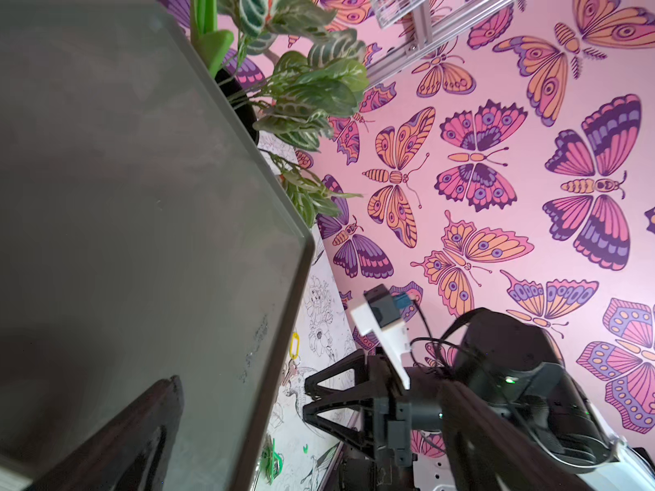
distance from camera to the spot at pixel column 57, row 397?
Answer:
0.084 meters
How far is the spot at pixel column 108, row 114 to the spot at pixel column 581, row 169?
Answer:
0.766 meters
Determine the additional camera distance of the spot at pixel column 581, row 169 over the spot at pixel column 108, row 114.
Answer:
0.461 meters
Find the distance between the spot at pixel column 629, row 216 and the camera.
Answer:
0.565 meters
Distance between the spot at pixel column 629, row 216 and the spot at pixel column 213, row 233 please
Answer:
0.766 meters
depth check: the spot at pixel column 418, row 123 vs the spot at pixel column 488, row 442, which is farther
Answer:
the spot at pixel column 418, row 123
